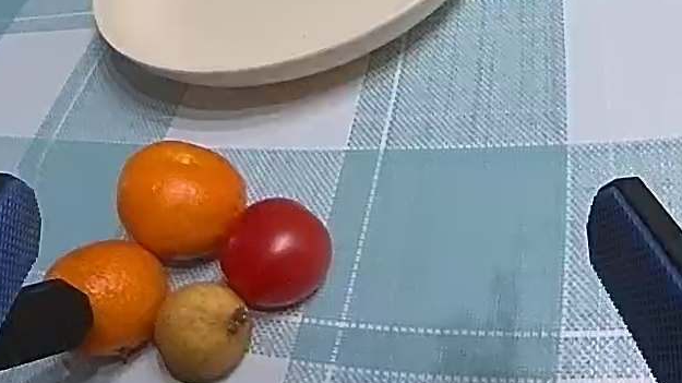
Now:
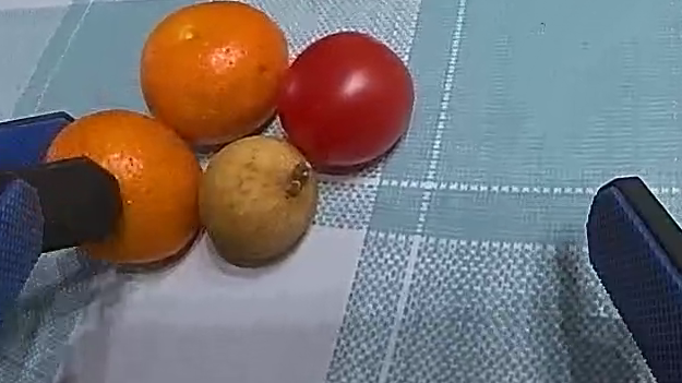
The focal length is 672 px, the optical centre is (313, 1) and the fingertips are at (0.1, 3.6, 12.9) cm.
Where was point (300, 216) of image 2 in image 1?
[237, 348]
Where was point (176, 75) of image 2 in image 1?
[148, 195]
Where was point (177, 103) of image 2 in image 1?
[149, 220]
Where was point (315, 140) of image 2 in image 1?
[250, 286]
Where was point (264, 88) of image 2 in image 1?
[223, 216]
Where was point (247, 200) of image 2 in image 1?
[197, 336]
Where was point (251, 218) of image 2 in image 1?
[199, 351]
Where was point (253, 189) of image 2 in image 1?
[202, 327]
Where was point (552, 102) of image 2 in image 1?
[447, 258]
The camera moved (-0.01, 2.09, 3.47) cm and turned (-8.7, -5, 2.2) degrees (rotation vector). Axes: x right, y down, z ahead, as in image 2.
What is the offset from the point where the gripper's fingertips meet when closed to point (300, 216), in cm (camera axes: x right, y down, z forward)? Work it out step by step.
In image 1: (237, 348)
Lens distortion: too large to triangulate
Depth by eye ~ 14.3 cm
Right of the camera = (x - centre x) * depth / focal length = (300 - 313) * 14.3 / 672 = -0.3 cm
Down from the camera = (y - centre y) * depth / focal length = (216 - 1) * 14.3 / 672 = 4.6 cm
From the fingertips = (right, down, depth) - fingertips = (-0.3, 4.6, 14.3) - (0.1, 3.6, 12.9) = (-0.4, 1.0, 1.4) cm
Between the fingers? maybe
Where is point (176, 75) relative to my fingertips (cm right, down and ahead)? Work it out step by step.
In image 1: (148, 195)
Lens distortion: too large to triangulate
Depth by eye ~ 16.8 cm
Right of the camera = (x - centre x) * depth / focal length = (176 - 313) * 16.8 / 672 = -3.4 cm
Down from the camera = (y - centre y) * depth / focal length = (75 - 1) * 16.8 / 672 = 1.9 cm
From the fingertips = (right, down, depth) - fingertips = (-3.4, 1.9, 16.8) - (0.1, 3.6, 12.9) = (-3.5, -1.7, 3.9) cm
Between the fingers? no
